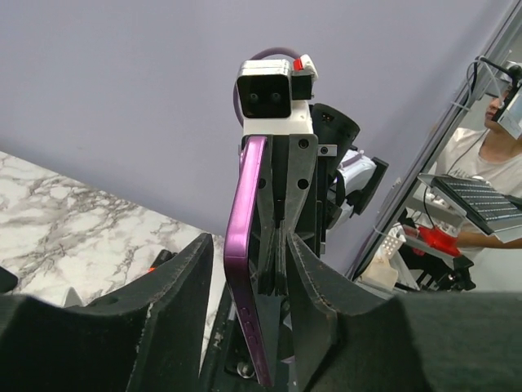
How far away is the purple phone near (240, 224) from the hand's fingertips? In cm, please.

~4.4cm

